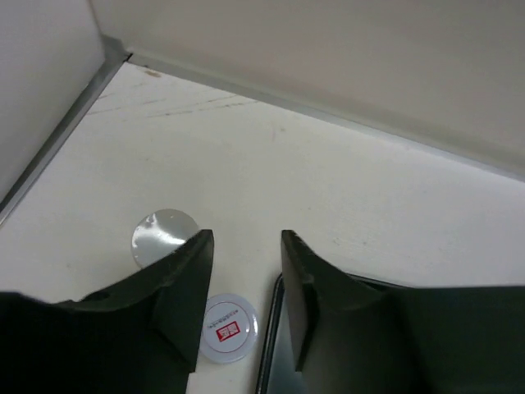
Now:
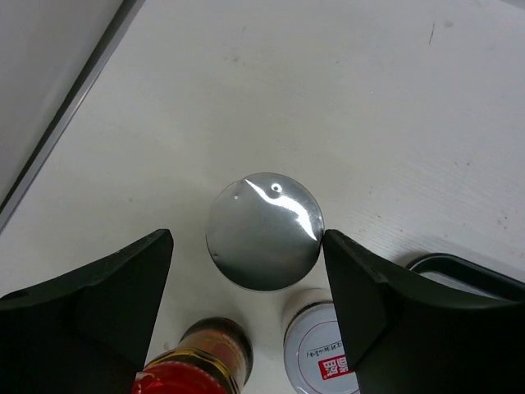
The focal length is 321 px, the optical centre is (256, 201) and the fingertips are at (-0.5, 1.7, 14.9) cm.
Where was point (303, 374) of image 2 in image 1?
[206, 340]
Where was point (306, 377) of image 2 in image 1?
[208, 342]
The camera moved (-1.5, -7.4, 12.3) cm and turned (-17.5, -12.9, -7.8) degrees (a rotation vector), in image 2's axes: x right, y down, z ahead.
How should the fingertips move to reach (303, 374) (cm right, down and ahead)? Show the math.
Same point in image 1: (206, 340)
Lens distortion: small
Corrected for the turn = (206, 340) rotated by (17.5, 12.9, 7.8) degrees = (270, 231)
Disparity in y = 231 − 374 = -143 px
Pixels from centre = 231 − 201 = 30 px
Depth = (focal length × move down − pixels from centre × move ahead) / disparity = (321 × (-7.4) − 30 × 12.3) / (-143) = (-2375.4 − 369) / (-143) = -2744.4 / (-143) = 19.2 cm
Right of the camera ≈ 2.8 cm
Down from the camera ≈ 10.5 cm
Offset = (right, down, depth) − fingertips = (2.8, 10.5, 19.2) − (-0.5, 1.7, 14.9) = (3.3, 8.8, 4.3) cm
Between the fingers? no
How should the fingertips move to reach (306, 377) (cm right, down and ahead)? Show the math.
Same point in image 1: (208, 342)
Lens distortion: small
Corrected for the turn = (208, 342) rotated by (17.5, 12.9, 7.8) degrees = (271, 233)
Disparity in y = 233 − 377 = -144 px
Pixels from centre = 233 − 201 = 32 px
Depth = (focal length × move down − pixels from centre × move ahead) / disparity = (321 × (-7.4) − 32 × 12.3) / (-144) = (-2375.4 − 393.6) / (-144) = -2769 / (-144) = 19.2 cm
Right of the camera = (x − centre x) × depth / focal length = (306 − 256) × 19.2 / 321 = 3.0 cm
Down from the camera = (y − centre y) × depth / focal length = (377 − 201) × 19.2 / 321 = 10.5 cm
Offset = (right, down, depth) − fingertips = (3.0, 10.5, 19.2) − (-0.5, 1.7, 14.9) = (3.5, 8.8, 4.3) cm
Between the fingers? no
